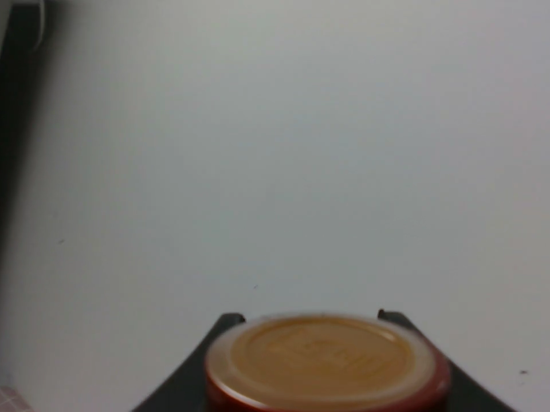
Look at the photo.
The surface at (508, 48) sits 14.5 inches from the camera.
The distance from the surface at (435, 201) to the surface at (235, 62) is 10.8 inches.
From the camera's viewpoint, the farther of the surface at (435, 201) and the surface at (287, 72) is the surface at (287, 72).
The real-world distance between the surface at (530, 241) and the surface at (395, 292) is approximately 4.5 inches.
